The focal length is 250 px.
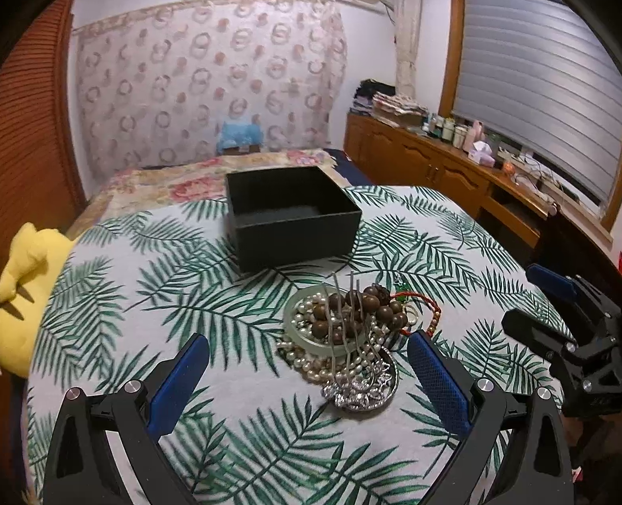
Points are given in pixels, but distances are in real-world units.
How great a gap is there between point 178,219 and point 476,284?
40.7 cm

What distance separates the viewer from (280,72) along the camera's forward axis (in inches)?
63.02

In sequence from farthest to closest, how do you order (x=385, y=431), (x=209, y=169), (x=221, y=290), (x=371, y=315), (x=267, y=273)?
(x=209, y=169), (x=267, y=273), (x=221, y=290), (x=371, y=315), (x=385, y=431)

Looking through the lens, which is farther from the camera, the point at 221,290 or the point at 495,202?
the point at 495,202

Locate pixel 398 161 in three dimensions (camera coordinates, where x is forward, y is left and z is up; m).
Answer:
(1.585, -0.622, 0.651)

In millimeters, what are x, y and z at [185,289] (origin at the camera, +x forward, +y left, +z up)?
(216, 122, -35)

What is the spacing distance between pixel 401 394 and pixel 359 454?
5.9cm

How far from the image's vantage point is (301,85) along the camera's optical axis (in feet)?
5.619

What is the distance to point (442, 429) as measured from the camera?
13.3 centimetres

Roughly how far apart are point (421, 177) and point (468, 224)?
120.8 centimetres

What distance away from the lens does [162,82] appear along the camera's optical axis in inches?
50.39

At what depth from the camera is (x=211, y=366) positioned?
0.162 metres

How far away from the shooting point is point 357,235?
1.016 ft

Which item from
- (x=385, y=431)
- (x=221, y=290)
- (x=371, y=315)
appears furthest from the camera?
(x=221, y=290)

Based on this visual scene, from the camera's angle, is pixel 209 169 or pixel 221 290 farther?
pixel 209 169

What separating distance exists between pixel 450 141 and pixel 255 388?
188.4cm

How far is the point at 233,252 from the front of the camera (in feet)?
0.864

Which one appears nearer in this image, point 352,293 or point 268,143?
point 352,293

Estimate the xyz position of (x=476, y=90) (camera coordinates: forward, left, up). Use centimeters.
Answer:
(119.4, -121.2, 121.4)

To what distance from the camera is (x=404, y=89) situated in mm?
1645

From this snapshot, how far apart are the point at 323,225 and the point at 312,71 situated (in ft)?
6.768

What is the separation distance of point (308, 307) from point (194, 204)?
250 millimetres

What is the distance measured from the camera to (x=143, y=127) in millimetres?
1425
